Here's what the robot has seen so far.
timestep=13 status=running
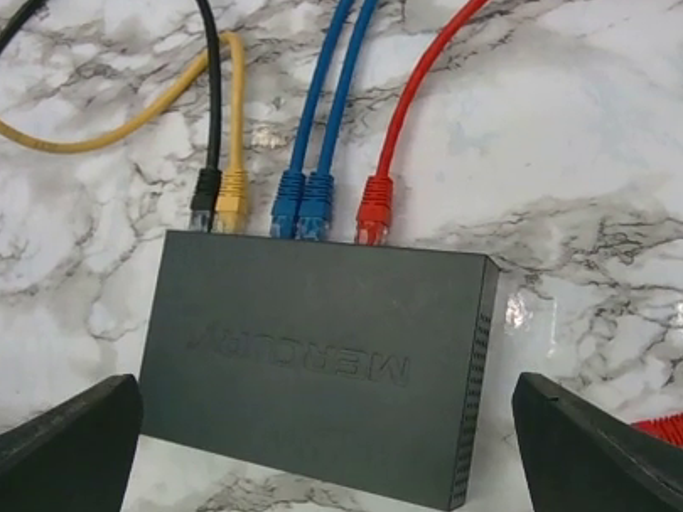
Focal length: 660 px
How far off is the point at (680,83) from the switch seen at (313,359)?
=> About 18 cm, straight-line.
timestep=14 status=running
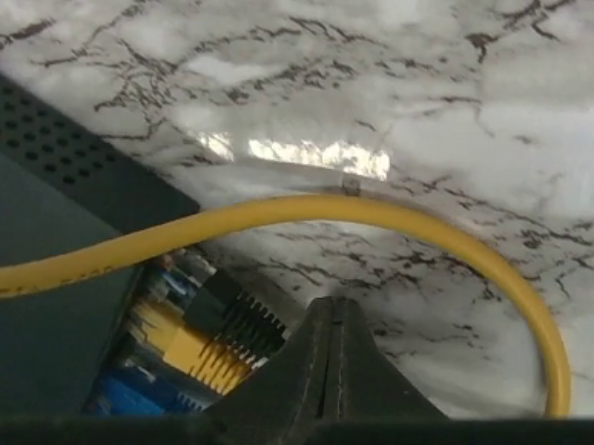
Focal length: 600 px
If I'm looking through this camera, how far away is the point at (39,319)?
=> 15 cm.
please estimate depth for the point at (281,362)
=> Close to 10 cm.
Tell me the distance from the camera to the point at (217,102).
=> Close to 14 cm.
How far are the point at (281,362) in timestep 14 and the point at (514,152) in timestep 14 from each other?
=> About 6 cm, straight-line.
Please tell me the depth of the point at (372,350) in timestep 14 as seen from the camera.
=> Roughly 11 cm.
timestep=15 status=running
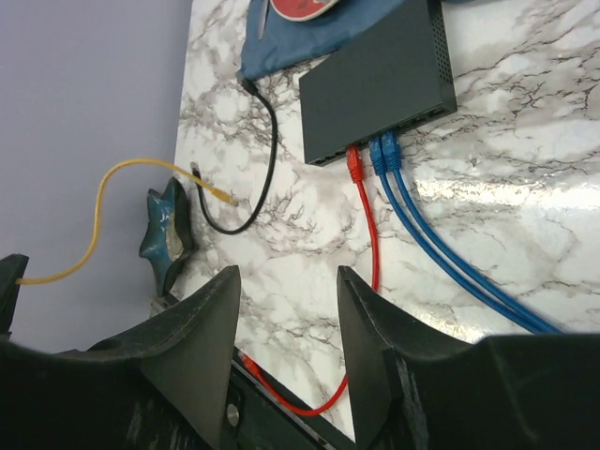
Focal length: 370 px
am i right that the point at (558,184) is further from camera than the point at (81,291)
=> No
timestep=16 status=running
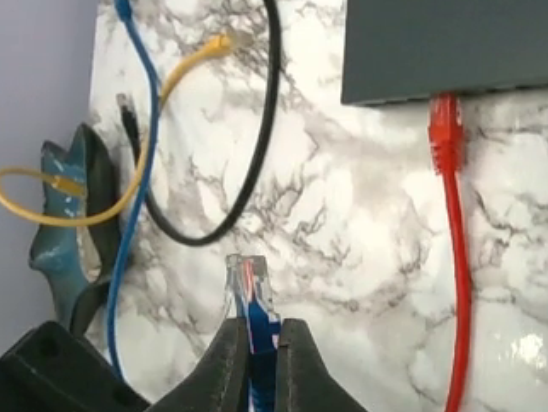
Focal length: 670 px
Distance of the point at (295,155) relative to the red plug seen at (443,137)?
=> It comes to 13 cm.
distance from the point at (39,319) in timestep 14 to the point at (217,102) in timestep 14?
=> roughly 7 cm
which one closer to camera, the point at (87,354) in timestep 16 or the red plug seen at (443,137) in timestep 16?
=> The nearer one is the point at (87,354) in timestep 16.
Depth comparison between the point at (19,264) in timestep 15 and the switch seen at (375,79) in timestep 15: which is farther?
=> It would be the point at (19,264) in timestep 15.
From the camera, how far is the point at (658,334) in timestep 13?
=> The depth is 25 cm.
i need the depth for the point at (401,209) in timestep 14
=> I'd say 13 cm.
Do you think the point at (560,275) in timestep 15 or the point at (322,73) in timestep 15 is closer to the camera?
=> Looks like the point at (560,275) in timestep 15.
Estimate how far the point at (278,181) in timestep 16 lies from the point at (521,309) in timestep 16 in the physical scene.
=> That's roughly 19 cm.
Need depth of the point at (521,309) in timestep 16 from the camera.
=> Roughly 27 cm from the viewpoint.
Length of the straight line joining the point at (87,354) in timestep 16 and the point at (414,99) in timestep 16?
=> It comes to 17 cm.
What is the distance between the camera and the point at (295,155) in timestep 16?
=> Approximately 40 cm.
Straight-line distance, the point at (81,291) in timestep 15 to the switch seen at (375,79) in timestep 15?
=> approx 66 cm
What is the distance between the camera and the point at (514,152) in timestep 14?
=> About 12 cm from the camera.
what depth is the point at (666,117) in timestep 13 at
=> Estimated at 26 cm.
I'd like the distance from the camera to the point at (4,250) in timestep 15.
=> It's roughly 61 cm from the lens.
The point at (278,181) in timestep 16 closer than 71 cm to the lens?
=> Yes
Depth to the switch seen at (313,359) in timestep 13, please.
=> 28 cm or so.
